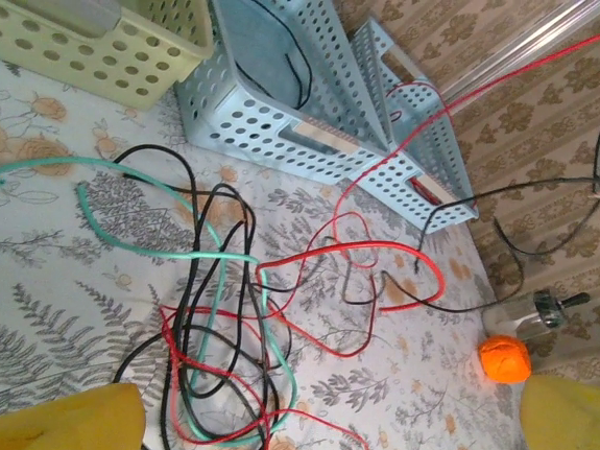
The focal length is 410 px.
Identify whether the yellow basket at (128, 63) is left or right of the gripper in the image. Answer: Hmm, left.
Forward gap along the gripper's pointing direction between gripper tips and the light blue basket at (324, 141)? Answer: That'd be 29.9 centimeters.
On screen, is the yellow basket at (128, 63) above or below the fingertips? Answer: In the picture, the yellow basket at (128, 63) is above the fingertips.
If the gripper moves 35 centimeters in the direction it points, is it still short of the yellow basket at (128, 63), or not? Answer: No.
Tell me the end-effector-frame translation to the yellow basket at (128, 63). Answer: You'd move 13.5 centimeters left, 6.7 centimeters up and 23.2 centimeters forward.
